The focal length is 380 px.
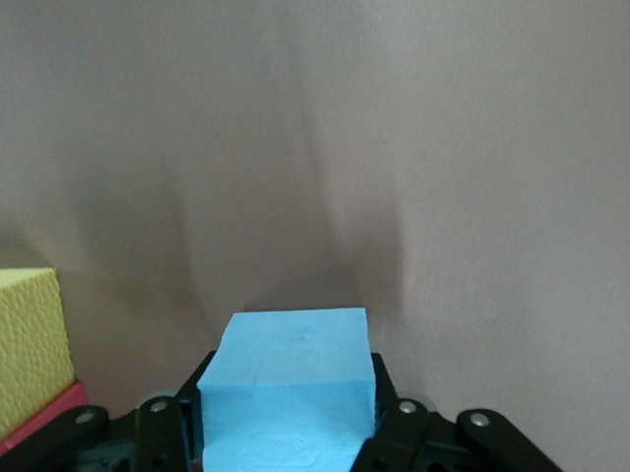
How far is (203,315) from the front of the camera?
0.181 m

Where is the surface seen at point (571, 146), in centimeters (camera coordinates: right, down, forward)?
(10.5, -3.9, 15.7)

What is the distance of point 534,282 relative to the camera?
0.555 ft

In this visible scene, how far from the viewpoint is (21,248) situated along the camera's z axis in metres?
0.180

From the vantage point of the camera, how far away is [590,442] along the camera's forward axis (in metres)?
0.182

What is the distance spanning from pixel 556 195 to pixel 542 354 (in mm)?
74

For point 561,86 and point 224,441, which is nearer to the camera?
point 224,441

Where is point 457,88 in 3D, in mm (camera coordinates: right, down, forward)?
(57, -62, 155)

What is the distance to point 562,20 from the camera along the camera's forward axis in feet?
0.486

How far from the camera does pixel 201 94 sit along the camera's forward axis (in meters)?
0.162

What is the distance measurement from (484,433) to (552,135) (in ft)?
0.402

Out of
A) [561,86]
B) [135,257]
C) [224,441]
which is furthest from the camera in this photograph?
[135,257]

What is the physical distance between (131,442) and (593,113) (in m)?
0.202

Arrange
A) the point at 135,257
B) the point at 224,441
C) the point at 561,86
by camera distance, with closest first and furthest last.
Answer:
1. the point at 224,441
2. the point at 561,86
3. the point at 135,257

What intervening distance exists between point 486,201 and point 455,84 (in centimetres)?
5.1

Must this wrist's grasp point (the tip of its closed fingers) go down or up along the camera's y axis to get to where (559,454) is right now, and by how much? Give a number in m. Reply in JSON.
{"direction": "down", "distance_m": 0.043}

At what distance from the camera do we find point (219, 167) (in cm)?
16.7

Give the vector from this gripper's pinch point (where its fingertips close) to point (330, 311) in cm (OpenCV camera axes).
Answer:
(1.6, -3.1, 0.4)

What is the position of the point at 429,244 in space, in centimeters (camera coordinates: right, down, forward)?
(4.9, 0.2, 16.9)

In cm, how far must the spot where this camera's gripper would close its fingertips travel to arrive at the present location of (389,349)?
4.8

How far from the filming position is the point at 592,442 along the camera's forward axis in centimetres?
18.2

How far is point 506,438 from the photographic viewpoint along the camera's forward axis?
98 millimetres

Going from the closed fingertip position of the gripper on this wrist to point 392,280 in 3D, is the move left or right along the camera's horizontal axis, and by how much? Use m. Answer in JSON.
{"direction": "right", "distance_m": 0.044}

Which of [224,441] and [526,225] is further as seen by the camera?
[526,225]

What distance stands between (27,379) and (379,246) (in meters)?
0.164

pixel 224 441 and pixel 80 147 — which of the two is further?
pixel 80 147

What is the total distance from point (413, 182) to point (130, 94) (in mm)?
128
